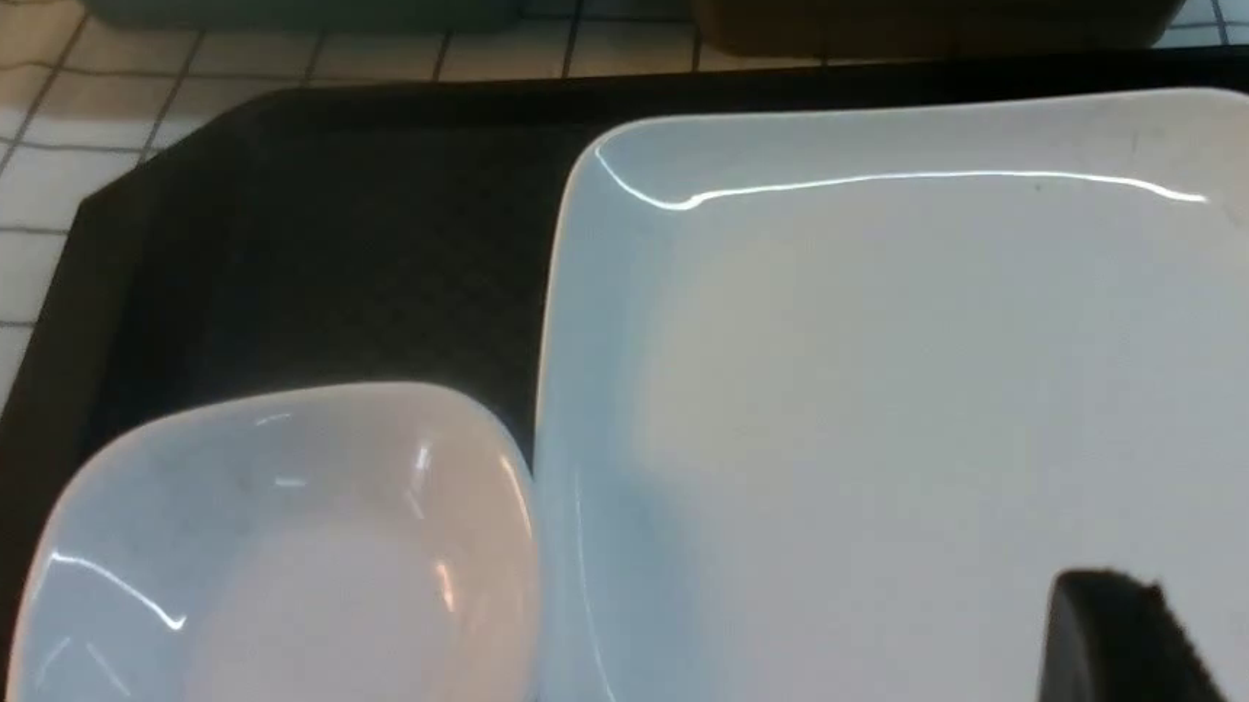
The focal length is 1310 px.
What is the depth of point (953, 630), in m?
0.349
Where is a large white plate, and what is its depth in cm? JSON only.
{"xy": [973, 346], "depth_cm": 40.8}
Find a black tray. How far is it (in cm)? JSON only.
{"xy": [315, 252], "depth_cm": 44.1}
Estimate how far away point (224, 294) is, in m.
0.431
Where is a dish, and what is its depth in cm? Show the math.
Location: (270, 659)
Opposite edges: (23, 602), (538, 602)
Size in the image = 538 - 23 = 515 px
True size: about 12.5 cm
Depth = focal length * true size / size in the image = 1310 * 12.5 / 515 = 31.8 cm
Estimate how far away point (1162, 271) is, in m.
0.424
